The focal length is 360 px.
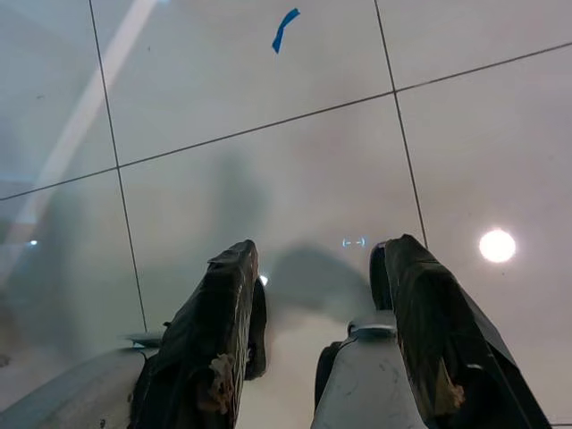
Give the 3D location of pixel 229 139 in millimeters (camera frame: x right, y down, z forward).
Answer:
(-116, -141, 713)

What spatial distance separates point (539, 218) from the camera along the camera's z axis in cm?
57.4

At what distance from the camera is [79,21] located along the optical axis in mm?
822

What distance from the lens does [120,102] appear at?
0.79 meters

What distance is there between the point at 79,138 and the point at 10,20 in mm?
362

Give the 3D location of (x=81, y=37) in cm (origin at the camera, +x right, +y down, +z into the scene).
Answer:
(-47.9, -40.3, 82.1)

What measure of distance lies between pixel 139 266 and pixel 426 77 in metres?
0.69

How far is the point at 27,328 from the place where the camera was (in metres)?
0.88

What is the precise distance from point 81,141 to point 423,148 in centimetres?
74.3

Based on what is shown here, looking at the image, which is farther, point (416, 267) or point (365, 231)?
point (365, 231)

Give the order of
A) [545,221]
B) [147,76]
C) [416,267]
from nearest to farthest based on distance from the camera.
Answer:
[416,267]
[545,221]
[147,76]

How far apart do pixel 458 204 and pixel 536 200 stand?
11.9cm

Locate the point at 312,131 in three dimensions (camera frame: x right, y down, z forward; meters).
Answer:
(0.046, -0.146, 0.666)

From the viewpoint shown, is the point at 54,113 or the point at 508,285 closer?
the point at 508,285

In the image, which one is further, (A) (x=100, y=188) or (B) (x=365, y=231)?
(A) (x=100, y=188)

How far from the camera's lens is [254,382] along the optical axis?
696 millimetres

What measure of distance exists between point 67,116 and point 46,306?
0.46 meters

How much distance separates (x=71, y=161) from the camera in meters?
0.83

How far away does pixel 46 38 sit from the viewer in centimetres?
84.6

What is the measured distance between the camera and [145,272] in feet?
2.58

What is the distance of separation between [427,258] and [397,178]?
0.57m

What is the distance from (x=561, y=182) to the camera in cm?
56.6

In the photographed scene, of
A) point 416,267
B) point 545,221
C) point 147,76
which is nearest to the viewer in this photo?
point 416,267
